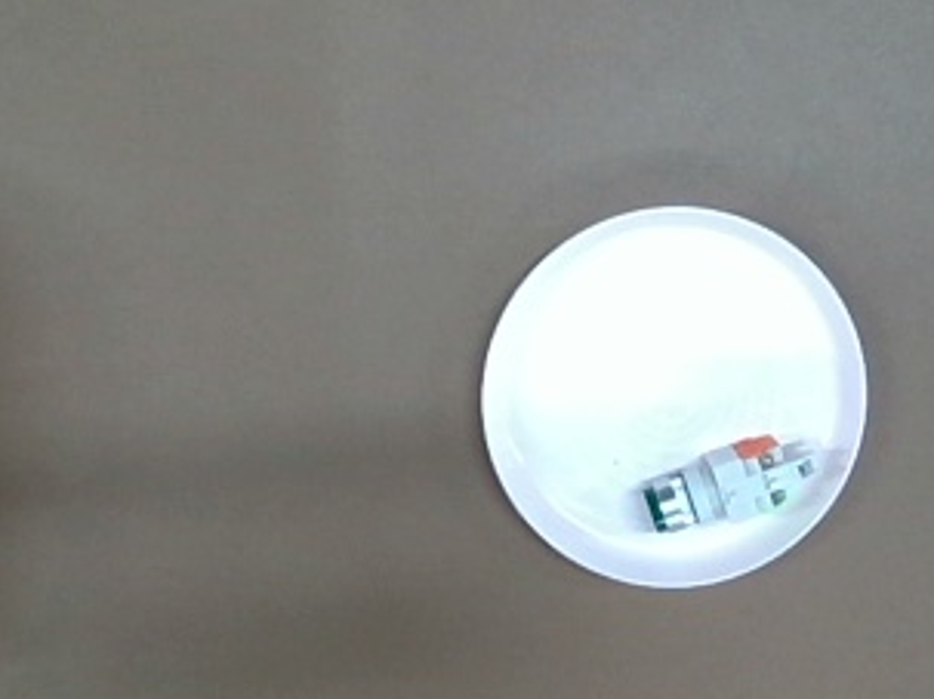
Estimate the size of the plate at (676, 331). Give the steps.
Physical size ≈ 18.6 cm
Opposite edges: (482, 397), (864, 397)
Apparent size = 864 - 482 = 382 px
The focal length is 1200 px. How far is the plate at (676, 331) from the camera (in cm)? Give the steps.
Distance = focal length × physical size / apparent size = 1200 × 18.6 / 382 = 58.4 cm
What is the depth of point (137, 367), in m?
0.597
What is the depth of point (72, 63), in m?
0.575
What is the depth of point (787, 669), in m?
0.613
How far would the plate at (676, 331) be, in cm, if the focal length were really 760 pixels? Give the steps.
Distance = focal length × physical size / apparent size = 760 × 18.6 / 382 = 37.0 cm
